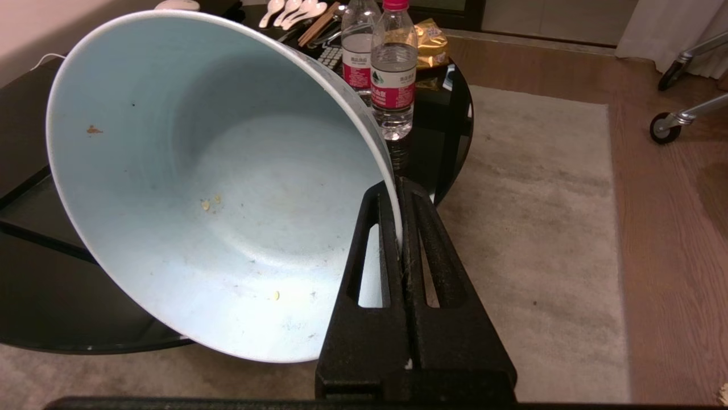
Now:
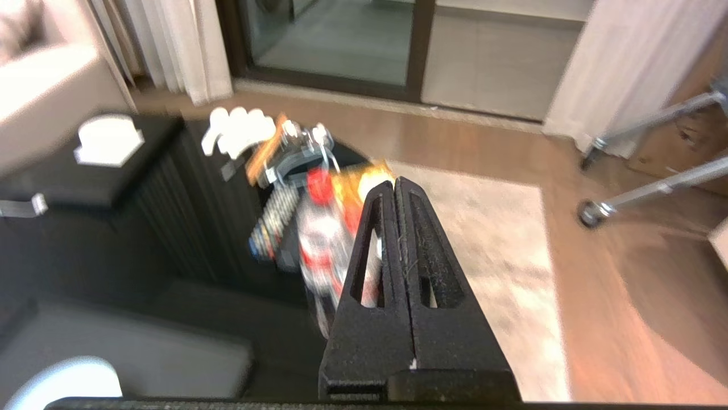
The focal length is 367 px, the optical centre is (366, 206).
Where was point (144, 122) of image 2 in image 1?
[209, 5]
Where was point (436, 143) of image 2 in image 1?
[494, 65]
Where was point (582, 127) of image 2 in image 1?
[665, 45]
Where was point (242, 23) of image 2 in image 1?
out of view
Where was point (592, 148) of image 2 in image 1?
[676, 64]
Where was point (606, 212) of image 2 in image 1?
[681, 119]
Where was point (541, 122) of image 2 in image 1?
[615, 46]
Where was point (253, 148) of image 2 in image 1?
[305, 21]
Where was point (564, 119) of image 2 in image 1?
[643, 37]
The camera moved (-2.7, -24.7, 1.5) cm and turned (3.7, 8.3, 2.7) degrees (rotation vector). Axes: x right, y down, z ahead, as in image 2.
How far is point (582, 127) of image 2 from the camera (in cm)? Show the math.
In image 1: (665, 45)
Lens distortion: small
Corrected for the turn = (665, 45) rotated by (-3.7, -8.3, -2.7) degrees = (573, 75)
Disparity in y = 75 - 127 = -52 px
Pixels from centre = 75 - 206 = -131 px
Depth = (focal length * move down - pixels from centre * move ahead) / disparity = (367 * (-24.7) - (-131) * 1.5) / (-52) = (-9064.9 - (-196.5)) / (-52) = -8868.4 / (-52) = 170.5 cm
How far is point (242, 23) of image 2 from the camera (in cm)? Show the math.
In image 1: out of view, so can't triangulate
Depth ~ 176.7 cm
